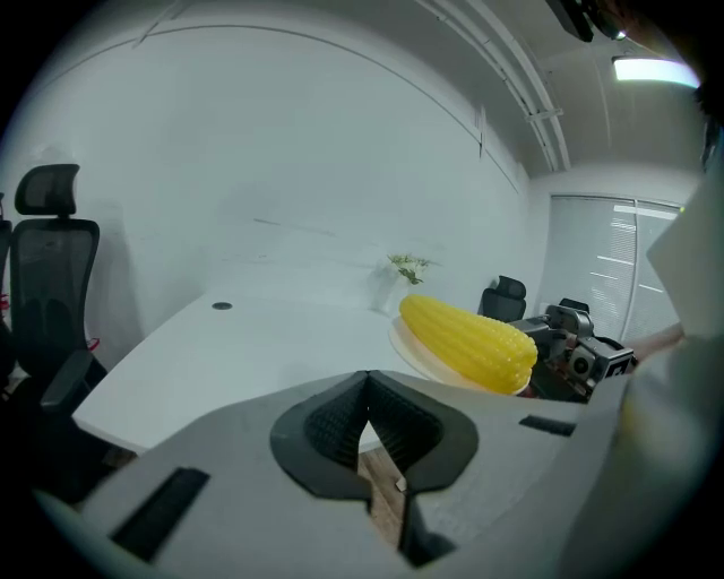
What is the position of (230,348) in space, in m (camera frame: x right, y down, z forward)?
(-0.301, 0.135, 0.316)

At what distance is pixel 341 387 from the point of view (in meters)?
0.085

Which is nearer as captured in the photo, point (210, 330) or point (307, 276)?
point (210, 330)

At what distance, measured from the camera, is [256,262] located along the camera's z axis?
2.034 feet

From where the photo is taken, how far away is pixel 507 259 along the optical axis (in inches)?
59.10

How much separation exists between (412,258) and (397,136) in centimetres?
68.3

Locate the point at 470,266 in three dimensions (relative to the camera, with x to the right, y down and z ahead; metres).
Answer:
(0.827, -0.179, 1.199)

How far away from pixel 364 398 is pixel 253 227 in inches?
28.49

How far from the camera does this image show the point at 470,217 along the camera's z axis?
1.089 meters

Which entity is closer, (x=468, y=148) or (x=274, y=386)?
(x=274, y=386)

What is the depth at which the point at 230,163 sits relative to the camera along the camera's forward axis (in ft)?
1.556

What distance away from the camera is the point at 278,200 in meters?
0.599

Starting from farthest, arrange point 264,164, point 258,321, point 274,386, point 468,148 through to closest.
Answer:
1. point 468,148
2. point 264,164
3. point 258,321
4. point 274,386

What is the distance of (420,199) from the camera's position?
2.862ft

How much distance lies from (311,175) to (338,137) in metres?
0.237

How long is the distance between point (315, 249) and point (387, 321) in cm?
45.0

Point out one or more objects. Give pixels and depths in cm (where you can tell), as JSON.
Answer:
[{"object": "corn", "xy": [466, 338]}, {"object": "small plant", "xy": [408, 266], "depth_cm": 74.4}]

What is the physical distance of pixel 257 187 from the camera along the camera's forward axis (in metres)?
0.549
